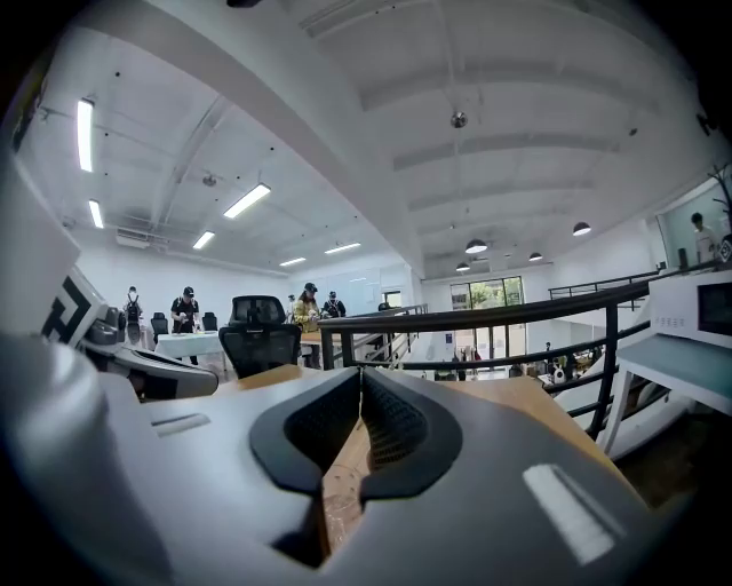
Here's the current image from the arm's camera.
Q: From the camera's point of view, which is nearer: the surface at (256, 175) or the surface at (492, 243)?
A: The surface at (256, 175).
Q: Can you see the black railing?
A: Yep.
